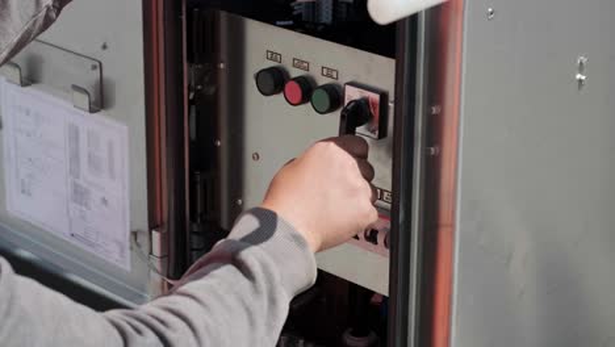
Question: Tell me the distance between the camera and the metal control panel at (300, 116). Measure in feet.
Answer: approximately 6.2 ft

Question: Tell me the distance between the camera and the metal bracket at (159, 251). Measure in feet.
Answer: approximately 6.6 ft

Question: Tell me the distance between the camera and the spot at (114, 208). Measure in feet.
Answer: approximately 6.8 ft

